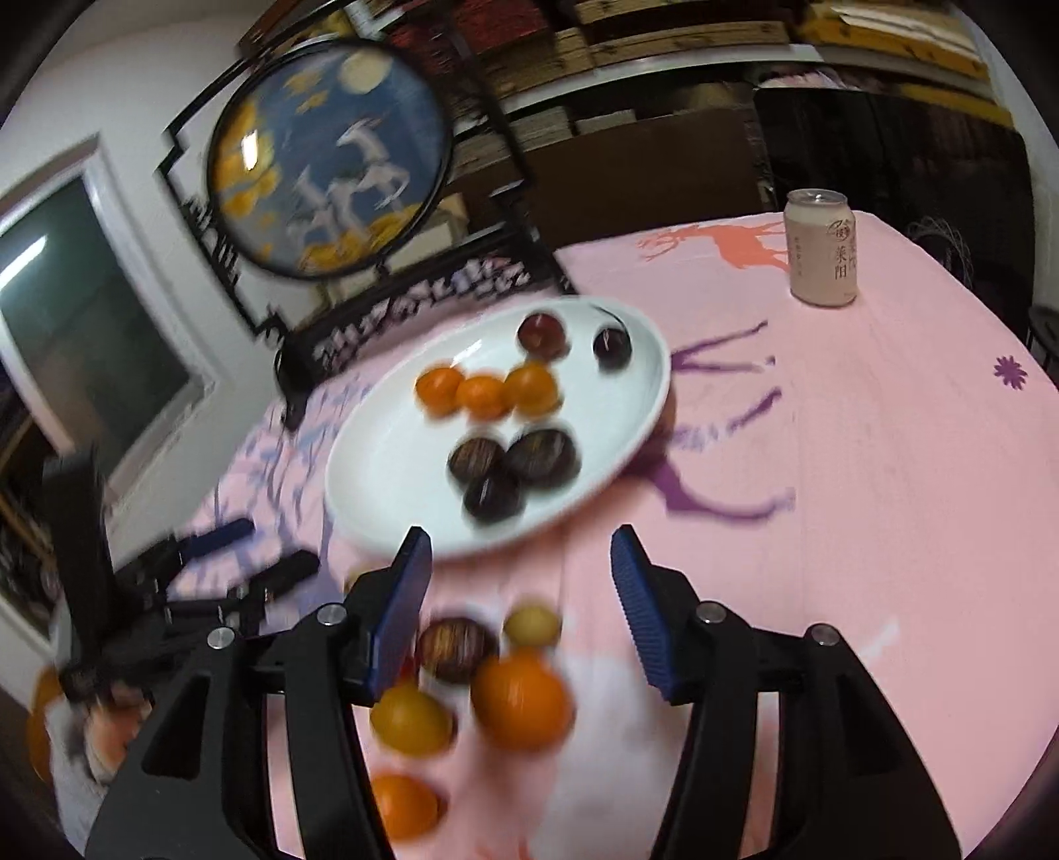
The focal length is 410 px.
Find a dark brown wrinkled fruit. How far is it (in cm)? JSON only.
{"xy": [542, 458], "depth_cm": 21.5}
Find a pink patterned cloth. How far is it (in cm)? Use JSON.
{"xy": [858, 467], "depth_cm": 15.9}
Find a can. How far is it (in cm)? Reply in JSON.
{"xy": [818, 216], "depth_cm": 21.4}
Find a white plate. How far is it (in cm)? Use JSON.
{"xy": [388, 481], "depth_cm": 29.0}
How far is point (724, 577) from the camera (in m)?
0.16
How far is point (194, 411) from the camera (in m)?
1.00
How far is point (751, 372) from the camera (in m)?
0.24
